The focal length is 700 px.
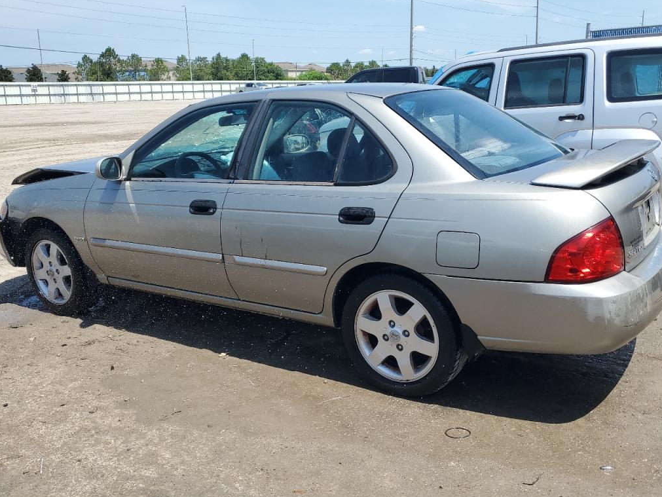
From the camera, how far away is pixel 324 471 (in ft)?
10.4

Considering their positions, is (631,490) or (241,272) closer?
(631,490)

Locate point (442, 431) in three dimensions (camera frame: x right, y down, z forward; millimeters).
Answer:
(556, 915, 3470)

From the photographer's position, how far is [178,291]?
4736 millimetres

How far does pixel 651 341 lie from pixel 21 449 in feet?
12.4

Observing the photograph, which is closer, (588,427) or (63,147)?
(588,427)

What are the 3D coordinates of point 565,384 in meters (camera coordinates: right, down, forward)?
(1.33, 0.77, 3.96)

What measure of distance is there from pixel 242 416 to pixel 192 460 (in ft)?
1.56

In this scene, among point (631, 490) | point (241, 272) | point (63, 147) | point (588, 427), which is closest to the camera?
point (631, 490)

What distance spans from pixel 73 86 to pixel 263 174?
2345 inches

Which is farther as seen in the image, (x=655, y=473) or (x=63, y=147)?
(x=63, y=147)

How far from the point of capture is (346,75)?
78947mm

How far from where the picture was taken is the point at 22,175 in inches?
223

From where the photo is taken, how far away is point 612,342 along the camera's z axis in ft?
10.9

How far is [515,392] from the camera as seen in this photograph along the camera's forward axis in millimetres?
3878

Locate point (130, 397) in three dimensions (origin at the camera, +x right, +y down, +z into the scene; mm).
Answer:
(-1156, 861, 4017)

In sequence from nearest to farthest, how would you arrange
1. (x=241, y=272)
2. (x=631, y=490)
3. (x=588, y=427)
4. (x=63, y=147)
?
(x=631, y=490) < (x=588, y=427) < (x=241, y=272) < (x=63, y=147)

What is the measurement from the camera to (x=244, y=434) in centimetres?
354

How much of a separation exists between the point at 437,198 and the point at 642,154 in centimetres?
118

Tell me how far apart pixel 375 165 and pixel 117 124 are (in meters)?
26.5

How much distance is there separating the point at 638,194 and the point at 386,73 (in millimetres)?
14366

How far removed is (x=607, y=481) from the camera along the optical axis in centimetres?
298

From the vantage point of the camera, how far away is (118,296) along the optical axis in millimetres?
5937
